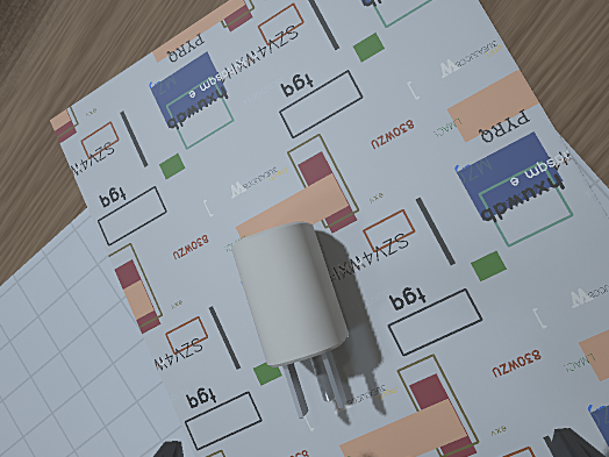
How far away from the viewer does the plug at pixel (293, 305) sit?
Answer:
147 mm.
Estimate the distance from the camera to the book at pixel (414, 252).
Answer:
167 mm.
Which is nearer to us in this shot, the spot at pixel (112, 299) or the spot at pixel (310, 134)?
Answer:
The spot at pixel (310, 134).
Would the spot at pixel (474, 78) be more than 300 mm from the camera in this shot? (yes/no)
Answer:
No.
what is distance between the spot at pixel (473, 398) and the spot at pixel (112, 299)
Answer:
142 mm.
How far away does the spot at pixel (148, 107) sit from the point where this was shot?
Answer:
194 mm.
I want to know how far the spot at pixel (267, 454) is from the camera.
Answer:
178 mm.
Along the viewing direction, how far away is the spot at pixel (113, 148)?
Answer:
197 mm.
